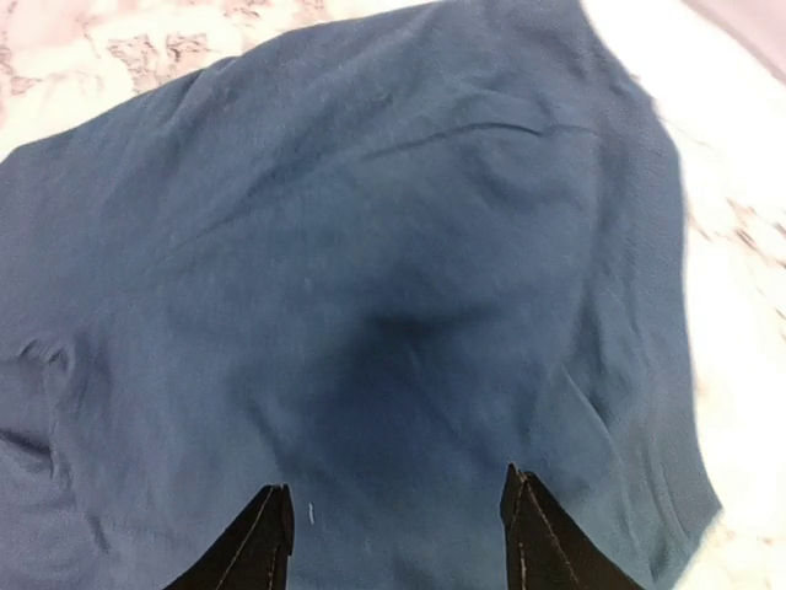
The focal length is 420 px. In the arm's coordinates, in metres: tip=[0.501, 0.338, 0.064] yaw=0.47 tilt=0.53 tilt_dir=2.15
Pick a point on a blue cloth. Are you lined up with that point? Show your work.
Blue cloth: pixel (361, 264)
Spot straight below the gripper: (394, 449)
Error right in the image ~ -0.011 m
Error up in the image ~ 0.065 m
Image right, in the arm's axes = (cos(yaw), sin(yaw)) = (cos(0.47), sin(0.47)) = (0.892, 0.453)
Image up, in the arm's axes = (-sin(yaw), cos(yaw)) = (-0.453, 0.892)
Move = error right * image right + error up * image up = -0.011 * (0.892, 0.453) + 0.065 * (-0.453, 0.892) = (-0.039, 0.053) m
New position = tip + move = (0.501, 0.338) + (-0.039, 0.053) = (0.462, 0.391) m
Distance to move = sqrt((-0.039)**2 + 0.053**2) = 0.066 m
Lined up (within 0.02 m)? 0.066 >= 0.02, so no
